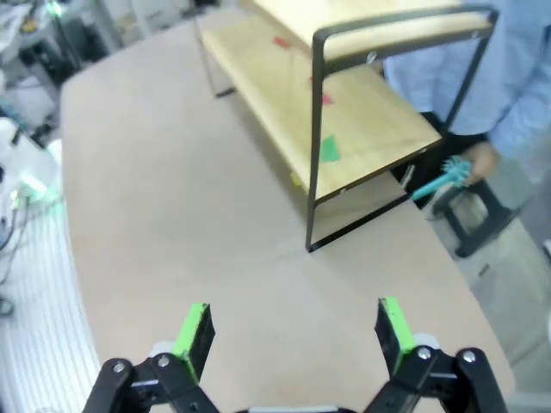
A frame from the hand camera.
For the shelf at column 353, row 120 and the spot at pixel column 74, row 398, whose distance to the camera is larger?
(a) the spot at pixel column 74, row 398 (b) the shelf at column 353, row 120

a

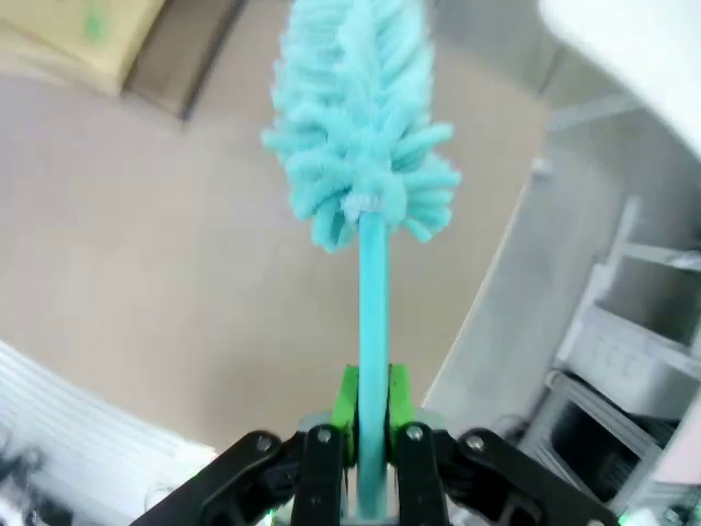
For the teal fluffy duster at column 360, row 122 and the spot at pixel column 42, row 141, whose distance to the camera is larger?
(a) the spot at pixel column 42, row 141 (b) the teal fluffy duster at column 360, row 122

a

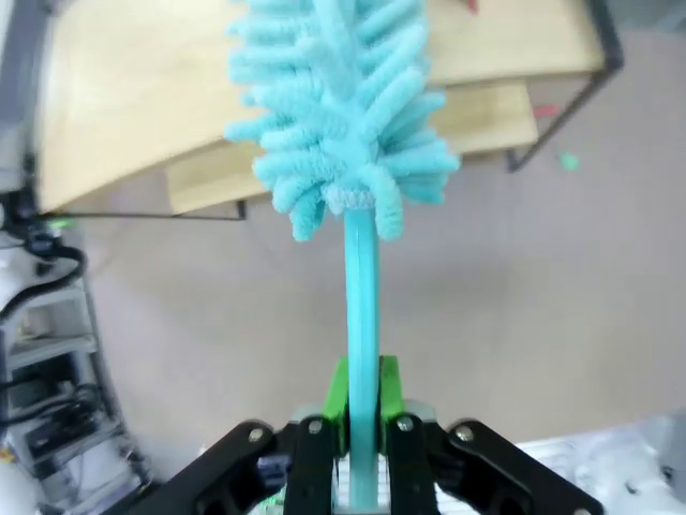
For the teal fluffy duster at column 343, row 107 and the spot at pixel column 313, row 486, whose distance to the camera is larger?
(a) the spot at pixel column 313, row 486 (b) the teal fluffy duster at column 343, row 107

b

